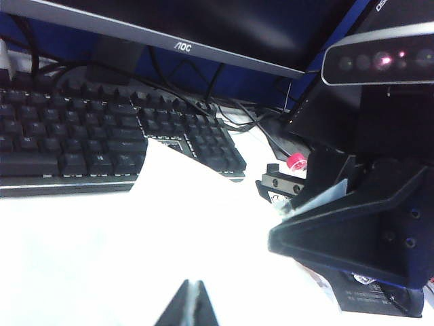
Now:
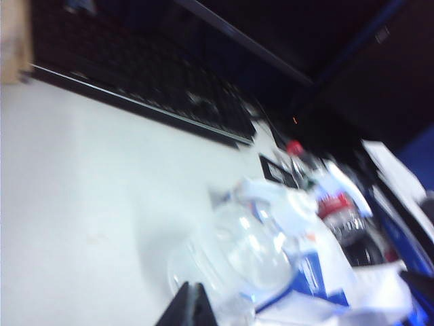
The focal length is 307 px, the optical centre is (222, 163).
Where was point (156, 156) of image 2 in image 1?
[114, 258]
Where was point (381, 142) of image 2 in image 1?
hidden
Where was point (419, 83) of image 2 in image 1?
out of view
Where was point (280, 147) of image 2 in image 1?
[279, 157]
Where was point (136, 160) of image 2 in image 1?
[84, 282]
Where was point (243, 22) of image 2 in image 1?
[202, 33]
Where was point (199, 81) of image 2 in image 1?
[162, 117]
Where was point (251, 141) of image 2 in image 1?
[242, 176]
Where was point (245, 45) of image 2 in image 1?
[211, 59]
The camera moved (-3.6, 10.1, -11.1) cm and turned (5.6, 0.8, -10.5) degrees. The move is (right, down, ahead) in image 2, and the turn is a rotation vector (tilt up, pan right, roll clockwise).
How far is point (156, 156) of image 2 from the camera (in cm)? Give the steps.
In image 1: (114, 258)
Lens distortion: small
Corrected for the turn = (114, 258) rotated by (-5.6, -0.8, 10.5) degrees = (87, 270)
Parallax in y = 270 − 156 = 114 px
Pixels from centre = 270 − 163 = 107 px
Depth = (focal length × move down − pixels from centre × move ahead) / parallax = (307 × 10.1 − 107 × (-11.1)) / 114 = (3100.7 − (-1187.7)) / 114 = 4288.4 / 114 = 37.6 cm
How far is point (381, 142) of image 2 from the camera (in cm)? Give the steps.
In image 1: hidden, so can't triangulate
Estimated depth ≈ 79.2 cm
